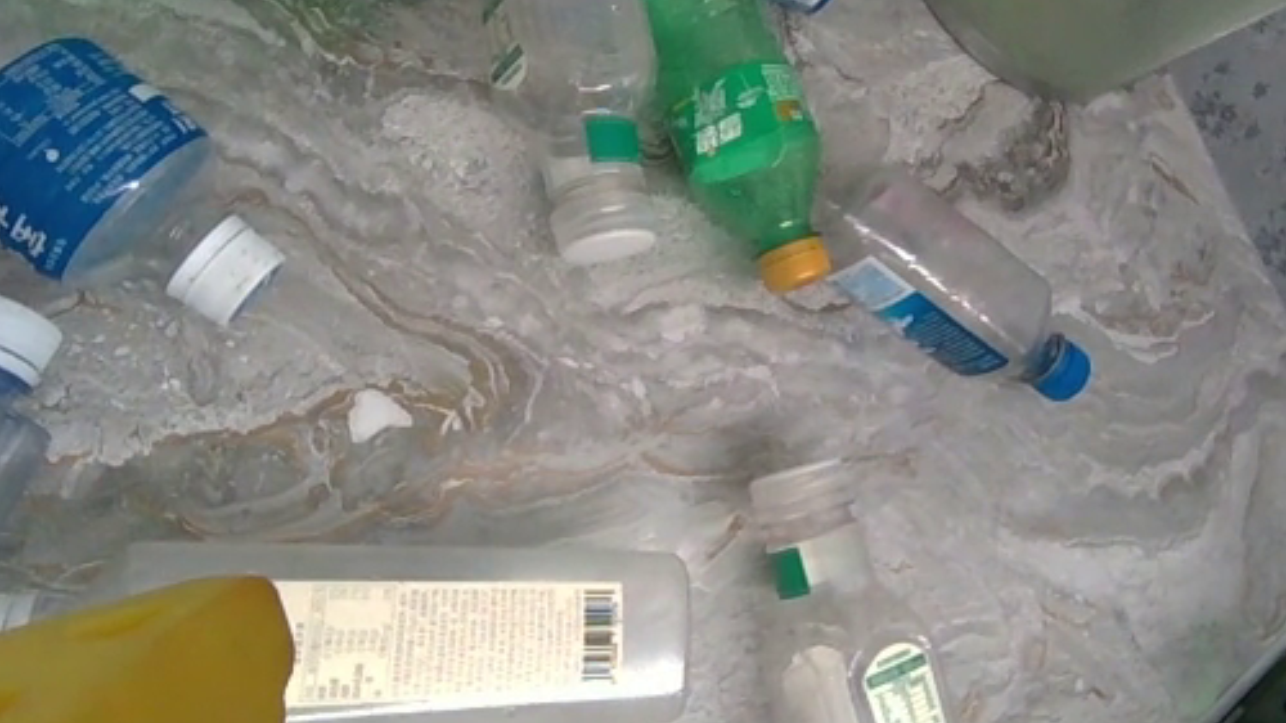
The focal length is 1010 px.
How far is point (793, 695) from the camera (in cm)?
38.8
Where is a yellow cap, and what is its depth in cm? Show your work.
Location: (798, 263)
Edges: (763, 275), (826, 254)
Size in pixels = √((826 - 763)² + (275 - 254)²) = 66 px
True size ≈ 2.9 cm
Depth = focal length × true size / size in pixels = 1010 × 2.9 / 66 = 44.4 cm
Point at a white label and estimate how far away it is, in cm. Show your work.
Location: (376, 641)
Edges: (448, 582), (448, 698)
Size in pixels = 698 - 582 = 116 px
True size ≈ 3.3 cm
Depth = focal length × true size / size in pixels = 1010 × 3.3 / 116 = 28.7 cm
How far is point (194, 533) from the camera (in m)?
0.321
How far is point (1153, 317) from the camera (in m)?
0.616
